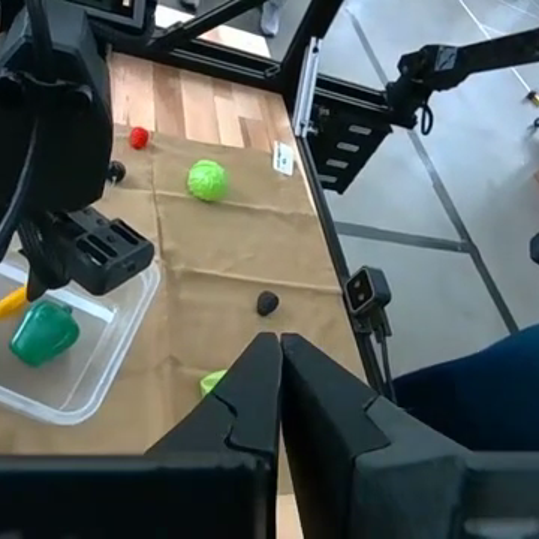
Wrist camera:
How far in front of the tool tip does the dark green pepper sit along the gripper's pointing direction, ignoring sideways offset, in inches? 10.2 inches
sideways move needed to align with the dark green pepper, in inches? 6.7 inches to the left
